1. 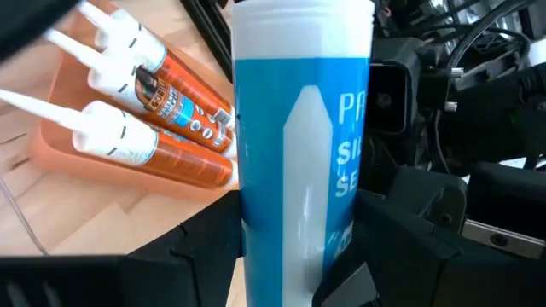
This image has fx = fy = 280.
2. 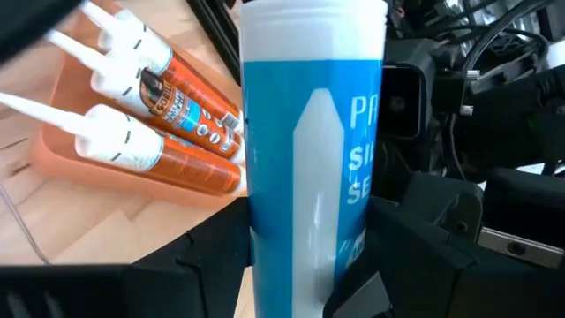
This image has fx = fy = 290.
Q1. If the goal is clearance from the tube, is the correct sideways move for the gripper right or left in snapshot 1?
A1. right

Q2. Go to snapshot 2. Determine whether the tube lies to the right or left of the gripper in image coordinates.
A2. left

